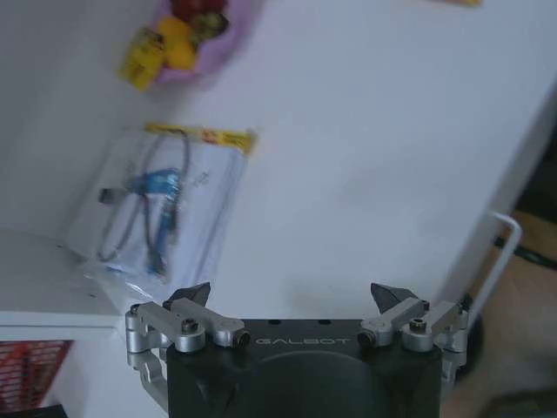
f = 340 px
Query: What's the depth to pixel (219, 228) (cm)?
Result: 36.5
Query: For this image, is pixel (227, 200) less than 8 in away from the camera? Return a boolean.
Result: False
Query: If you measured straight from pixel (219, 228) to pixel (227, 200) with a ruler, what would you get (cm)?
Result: 3.1
